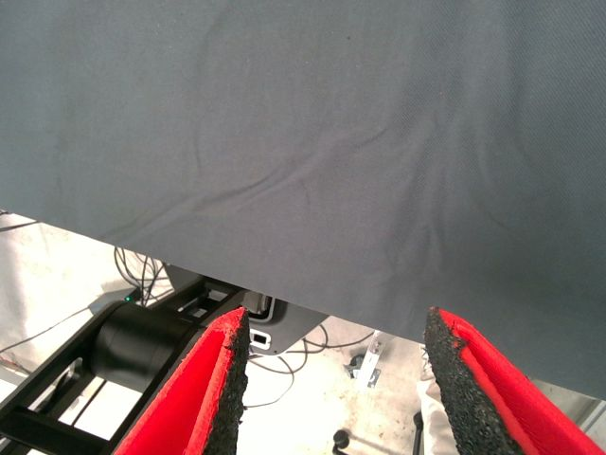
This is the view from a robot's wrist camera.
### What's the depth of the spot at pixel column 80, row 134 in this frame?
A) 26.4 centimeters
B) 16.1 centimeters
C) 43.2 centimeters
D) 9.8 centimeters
A) 26.4 centimeters

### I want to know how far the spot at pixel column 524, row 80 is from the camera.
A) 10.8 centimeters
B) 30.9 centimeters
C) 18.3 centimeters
C) 18.3 centimeters

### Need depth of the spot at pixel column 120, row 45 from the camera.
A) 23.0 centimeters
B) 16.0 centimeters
A) 23.0 centimeters

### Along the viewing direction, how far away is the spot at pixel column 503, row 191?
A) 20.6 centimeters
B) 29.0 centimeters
A) 20.6 centimeters

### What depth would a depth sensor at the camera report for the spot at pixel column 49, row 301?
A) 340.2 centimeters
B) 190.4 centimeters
B) 190.4 centimeters

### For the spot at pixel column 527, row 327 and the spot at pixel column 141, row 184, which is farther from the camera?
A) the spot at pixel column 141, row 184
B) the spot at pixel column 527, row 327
A) the spot at pixel column 141, row 184

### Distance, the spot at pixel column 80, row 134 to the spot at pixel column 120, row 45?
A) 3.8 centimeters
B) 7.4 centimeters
B) 7.4 centimeters

